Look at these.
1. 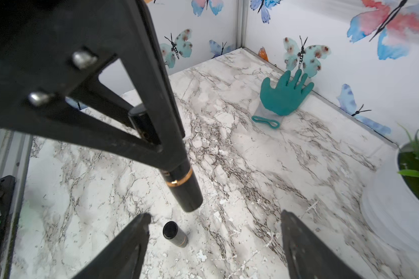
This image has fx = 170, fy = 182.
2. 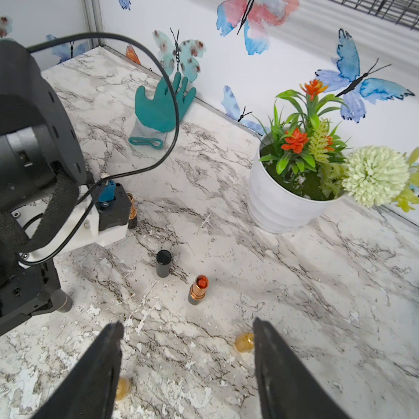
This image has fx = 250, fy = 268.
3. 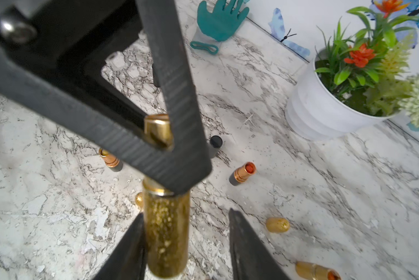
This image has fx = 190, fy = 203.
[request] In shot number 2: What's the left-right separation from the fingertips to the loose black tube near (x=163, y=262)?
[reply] Left by 24 mm
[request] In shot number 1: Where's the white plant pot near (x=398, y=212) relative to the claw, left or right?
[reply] Right
